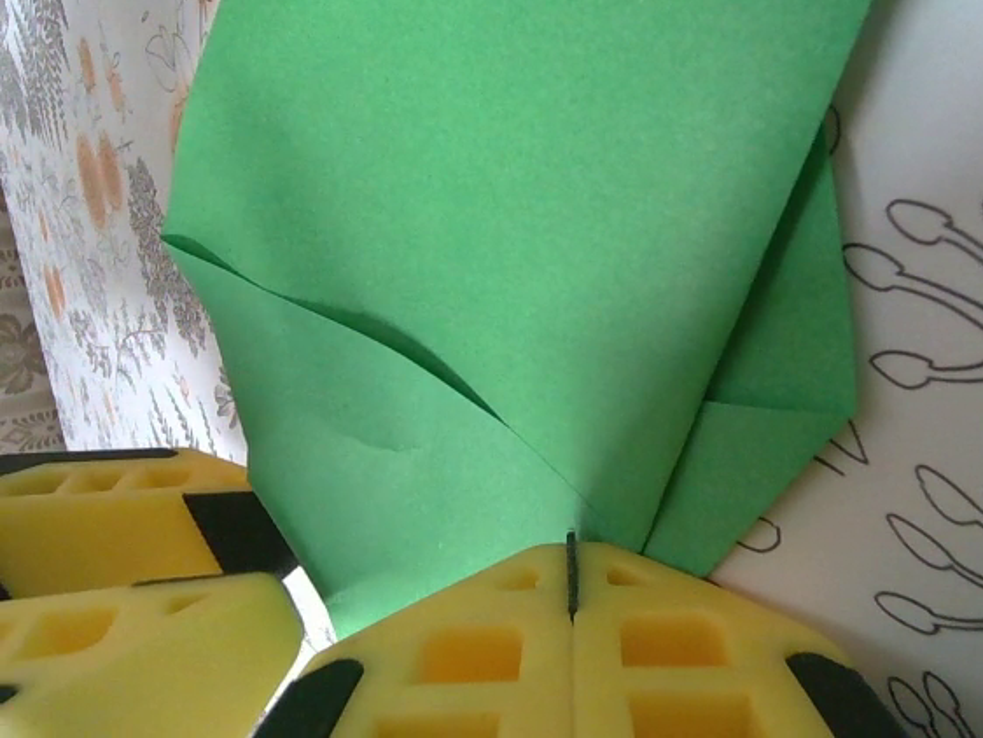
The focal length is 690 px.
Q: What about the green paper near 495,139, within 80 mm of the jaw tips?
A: yes
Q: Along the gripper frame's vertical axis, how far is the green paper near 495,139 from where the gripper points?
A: up: 57 mm
